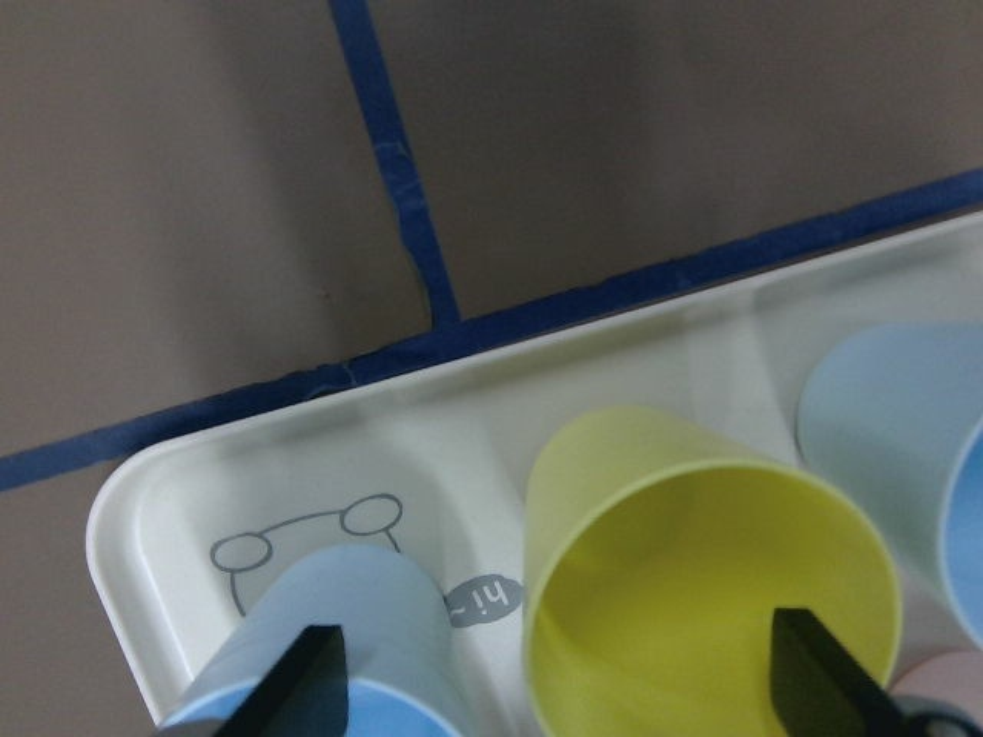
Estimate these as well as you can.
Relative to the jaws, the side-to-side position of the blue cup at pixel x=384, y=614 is 3.9 cm to the left.
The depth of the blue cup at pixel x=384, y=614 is 17.3 cm.
